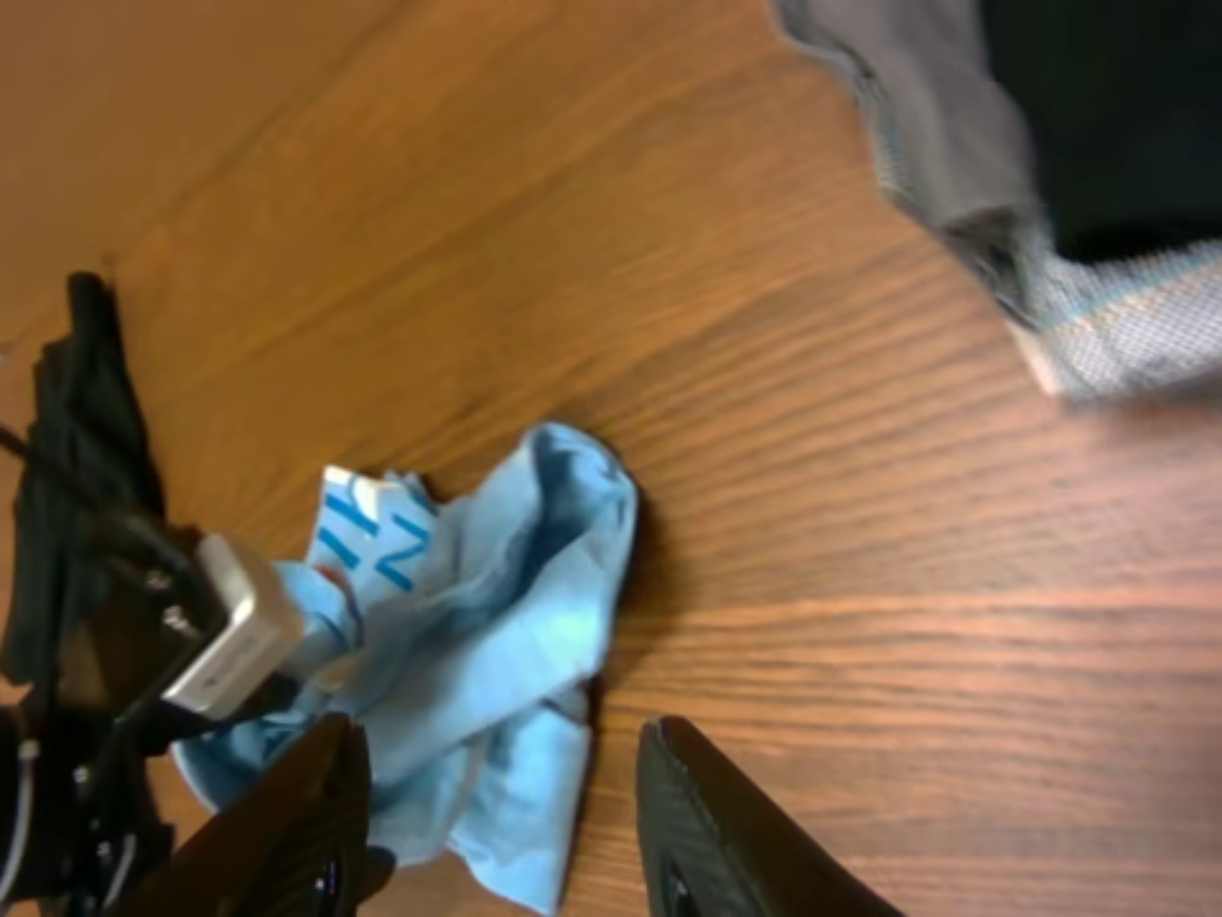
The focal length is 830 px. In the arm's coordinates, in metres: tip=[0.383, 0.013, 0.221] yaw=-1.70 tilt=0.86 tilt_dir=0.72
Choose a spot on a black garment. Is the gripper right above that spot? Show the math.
Black garment: at (1164, 87)
Where the gripper would land: (965, 614)
Offset right in the image ≈ 0.061 m
Offset up in the image ≈ 0.108 m
Image right, in the arm's axes = (cos(yaw), sin(yaw)) = (cos(-1.70), sin(-1.70)) = (-0.129, -0.992)
Image up, in the arm's axes = (-sin(yaw), cos(yaw)) = (0.992, -0.129)
Move = offset right * image right + offset up * image up = 0.061 * (-0.129, -0.992) + 0.108 * (0.992, -0.129) = (0.099, -0.074) m
Target = tip + move = (0.383, 0.013) + (0.099, -0.074) = (0.482, -0.061) m
Length of the move = sqrt(0.099^2 + (-0.074)^2) = 0.124 m
Lined up (within 0.02 m)? 0.124 >= 0.02, so no
